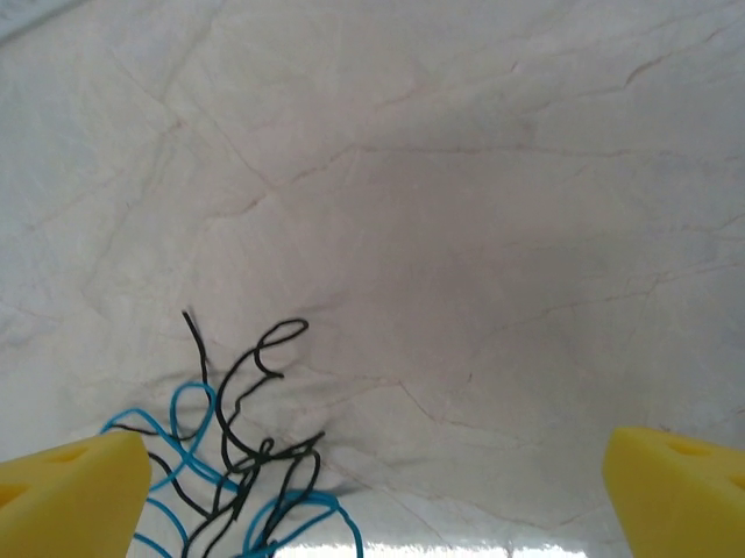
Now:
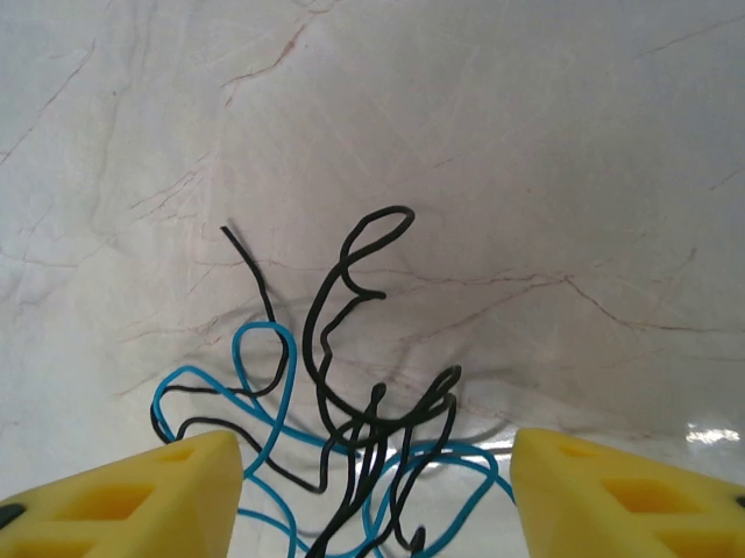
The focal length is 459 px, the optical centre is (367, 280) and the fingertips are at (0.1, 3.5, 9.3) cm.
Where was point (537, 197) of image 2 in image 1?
[388, 328]
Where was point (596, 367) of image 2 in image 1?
[412, 445]
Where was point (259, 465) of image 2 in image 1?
[164, 483]
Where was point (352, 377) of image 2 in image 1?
[255, 434]
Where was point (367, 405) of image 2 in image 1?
[259, 449]
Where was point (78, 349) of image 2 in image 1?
[43, 387]
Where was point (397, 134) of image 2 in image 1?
[311, 272]
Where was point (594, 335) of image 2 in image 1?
[413, 422]
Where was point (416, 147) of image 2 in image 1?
[321, 282]
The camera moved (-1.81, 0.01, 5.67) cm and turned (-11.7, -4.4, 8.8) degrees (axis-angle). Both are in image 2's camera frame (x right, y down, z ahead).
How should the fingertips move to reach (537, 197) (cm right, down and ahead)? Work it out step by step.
Match in image 1: (388, 328)
Lens distortion: small
Without the rotation = (388, 328) rotated by (11.7, 4.4, -8.8) degrees = (423, 228)
Shift in x = 423 - 537 = -114 px
Pixels from centre = 423 - 367 = 56 px
Depth = (focal length × move right - pixels from centre × move ahead) / shift = (459 × (-1.81) - 56 × 5.67) / (-114) = (-830.79 - 317.52) / (-114) = -1148.31 / (-114) = 10.1 cm
Right of the camera = (x - centre x) × depth / focal length = (537 - 367) × 10.1 / 459 = 3.7 cm
Down from the camera = (y - centre y) × depth / focal length = (197 - 280) × 10.1 / 459 = -1.8 cm
From the fingertips = (right, down, depth) - fingertips = (3.7, -1.8, 10.1) - (0.1, 3.5, 9.3) = (3.6, -5.3, 0.8) cm
Between the fingers? no
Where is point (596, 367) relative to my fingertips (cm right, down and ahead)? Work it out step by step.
Match in image 1: (412, 445)
Lens distortion: small
Without the rotation = (412, 445) rotated by (11.7, 4.4, -8.8) degrees = (462, 336)
Shift in x = 462 - 596 = -134 px
Pixels from centre = 462 - 367 = 95 px
Depth = (focal length × move right - pixels from centre × move ahead) / shift = (459 × (-1.81) - 95 × 5.67) / (-134) = (-830.79 - 538.65) / (-134) = -1369.44 / (-134) = 10.2 cm
Right of the camera = (x - centre x) × depth / focal length = (596 - 367) × 10.2 / 459 = 5.1 cm
Down from the camera = (y - centre y) × depth / focal length = (367 - 280) × 10.2 / 459 = 1.9 cm
From the fingertips = (right, down, depth) - fingertips = (5.1, 1.9, 10.2) - (0.1, 3.5, 9.3) = (5.0, -1.6, 0.9) cm
Between the fingers? no
